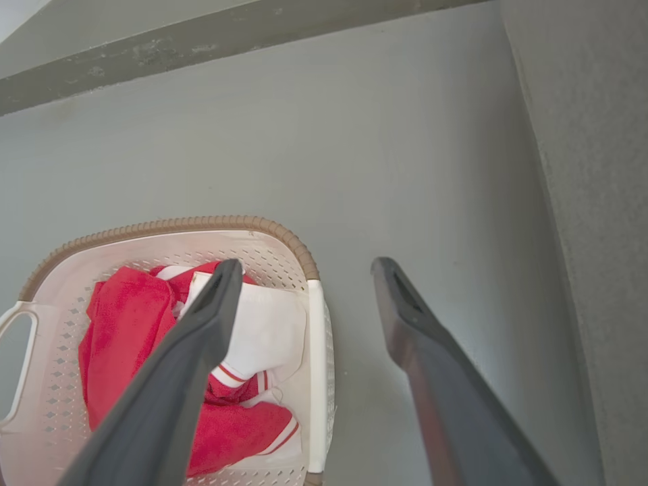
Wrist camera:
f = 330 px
I'd like to know the distance between the basket at [166, 225] and the spot at pixel [197, 281]. Use cm. No need to be exact. Tell me briefly.

Best guess: 6 cm.

I'd like to know the distance between the spot at pixel [646, 165] and the low grey ledge at [166, 48]. Use cm. No need to be exact. Tell me briefly.

Best guess: 61 cm.

I'd like to know the distance between the spot at pixel [362, 370] and the spot at pixel [626, 336]. Use cm. No need to be exact. Tell me briefly.

Best guess: 20 cm.

I'd like to know the distance between the spot at pixel [407, 232] and the spot at pixel [627, 372]. Use cm. No need to be exact. Tell me briefly.

Best guess: 21 cm.

closer to camera: the basket at [166, 225] or the low grey ledge at [166, 48]? Tell me briefly.

The basket, I think.

What margin of depth does the spot at pixel [407, 232] have over the spot at pixel [197, 281], in cm? No need to be exact. Tell me briefly.

By about 7 cm.

